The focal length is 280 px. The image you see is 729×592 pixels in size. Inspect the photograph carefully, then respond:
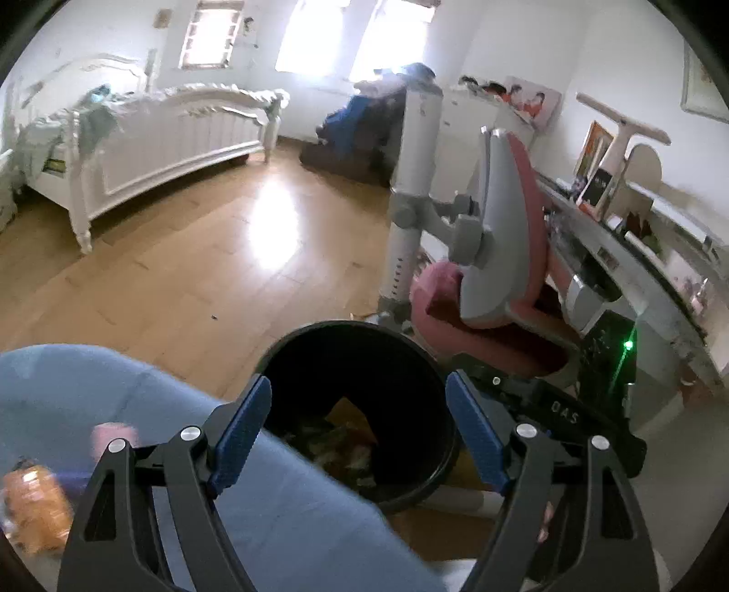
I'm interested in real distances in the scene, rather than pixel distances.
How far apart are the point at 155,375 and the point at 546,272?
1.788ft

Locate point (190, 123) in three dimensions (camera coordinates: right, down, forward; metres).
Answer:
(-1.011, -1.088, 1.204)

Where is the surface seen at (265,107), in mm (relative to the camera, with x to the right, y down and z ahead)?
(-778, -1651, 1850)

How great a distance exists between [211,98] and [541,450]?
2015 millimetres

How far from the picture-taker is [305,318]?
3.388 ft

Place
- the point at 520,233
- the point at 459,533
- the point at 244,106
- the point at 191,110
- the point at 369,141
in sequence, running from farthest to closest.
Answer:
the point at 369,141 → the point at 244,106 → the point at 191,110 → the point at 459,533 → the point at 520,233

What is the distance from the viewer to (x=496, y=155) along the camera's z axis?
0.416 meters

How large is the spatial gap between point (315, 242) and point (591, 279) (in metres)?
1.323

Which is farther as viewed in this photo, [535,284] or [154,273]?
[154,273]

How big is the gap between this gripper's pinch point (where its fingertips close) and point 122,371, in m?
0.177

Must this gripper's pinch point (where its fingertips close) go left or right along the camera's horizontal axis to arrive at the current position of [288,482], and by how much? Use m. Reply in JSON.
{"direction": "left", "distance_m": 0.043}

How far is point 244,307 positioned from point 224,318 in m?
0.091

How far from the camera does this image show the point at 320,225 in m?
1.613

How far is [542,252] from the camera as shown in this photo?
39.3 cm

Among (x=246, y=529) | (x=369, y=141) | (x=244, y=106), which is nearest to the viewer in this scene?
(x=246, y=529)

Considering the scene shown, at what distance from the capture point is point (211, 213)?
4.575 feet

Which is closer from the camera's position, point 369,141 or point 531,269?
point 531,269

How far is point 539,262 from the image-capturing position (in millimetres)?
401

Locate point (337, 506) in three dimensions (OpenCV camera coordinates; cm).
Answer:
(-1.3, 12.5, 14.1)

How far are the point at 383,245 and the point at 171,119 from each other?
4.879ft

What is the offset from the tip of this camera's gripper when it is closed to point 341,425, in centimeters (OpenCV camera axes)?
(-3.4, 20.4, 38.8)

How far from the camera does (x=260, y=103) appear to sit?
5.637 feet

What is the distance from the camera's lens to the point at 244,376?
2.569 ft

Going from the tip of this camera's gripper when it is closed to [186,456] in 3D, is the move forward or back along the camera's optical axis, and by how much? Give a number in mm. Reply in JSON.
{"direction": "back", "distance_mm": 70}

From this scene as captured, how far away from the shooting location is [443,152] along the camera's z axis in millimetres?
1898

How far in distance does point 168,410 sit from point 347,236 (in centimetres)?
152.9

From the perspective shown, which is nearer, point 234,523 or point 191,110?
point 234,523
